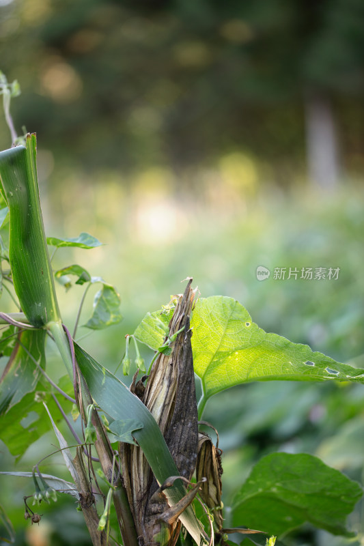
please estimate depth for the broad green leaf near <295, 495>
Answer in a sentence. The range from the camera to the broad green leaf near <295, 495> is 76.6 centimeters.
